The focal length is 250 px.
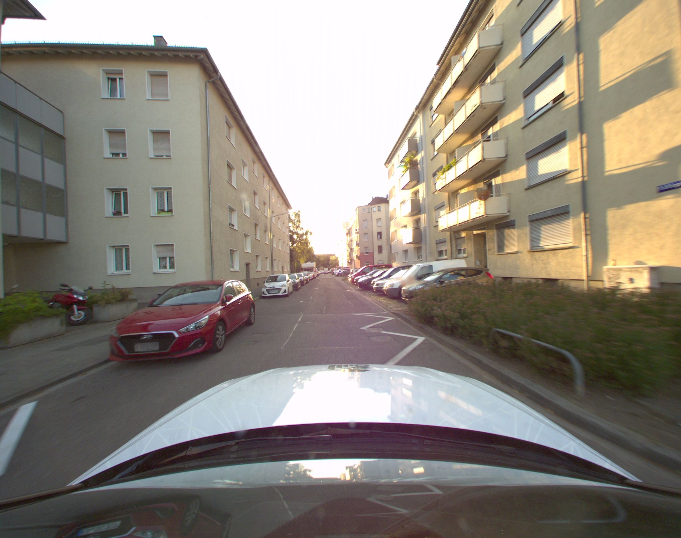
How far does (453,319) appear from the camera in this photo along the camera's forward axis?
553 centimetres

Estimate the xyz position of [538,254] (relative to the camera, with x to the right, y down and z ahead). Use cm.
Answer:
(849, -57, 1122)

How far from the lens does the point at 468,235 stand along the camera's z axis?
16.5 metres

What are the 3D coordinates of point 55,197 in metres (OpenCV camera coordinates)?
(-14.73, -3.50, 12.97)

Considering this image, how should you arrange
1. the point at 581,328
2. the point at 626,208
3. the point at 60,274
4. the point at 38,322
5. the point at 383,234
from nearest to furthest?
the point at 581,328, the point at 38,322, the point at 626,208, the point at 60,274, the point at 383,234

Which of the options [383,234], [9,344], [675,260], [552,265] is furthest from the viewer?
[383,234]

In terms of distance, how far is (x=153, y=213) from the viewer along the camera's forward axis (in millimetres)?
14009

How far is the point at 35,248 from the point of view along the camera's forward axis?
44.0 feet

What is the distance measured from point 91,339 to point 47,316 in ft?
4.18

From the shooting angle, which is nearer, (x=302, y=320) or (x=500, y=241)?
(x=302, y=320)

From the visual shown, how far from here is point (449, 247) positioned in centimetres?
1912

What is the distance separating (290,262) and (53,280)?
33.7m

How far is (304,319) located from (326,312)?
60.4 inches

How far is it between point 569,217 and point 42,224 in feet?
76.0

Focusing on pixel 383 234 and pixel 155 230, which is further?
pixel 383 234

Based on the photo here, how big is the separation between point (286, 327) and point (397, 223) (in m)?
26.5

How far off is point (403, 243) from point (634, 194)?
22290 mm

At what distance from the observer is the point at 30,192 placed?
11720 millimetres

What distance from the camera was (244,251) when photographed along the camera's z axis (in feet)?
68.1

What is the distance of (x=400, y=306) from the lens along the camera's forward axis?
1043cm

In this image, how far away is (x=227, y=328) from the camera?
5.73 meters

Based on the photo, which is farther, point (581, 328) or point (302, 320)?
point (302, 320)

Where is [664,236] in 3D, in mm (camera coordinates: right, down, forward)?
(8810, -836, 7024)
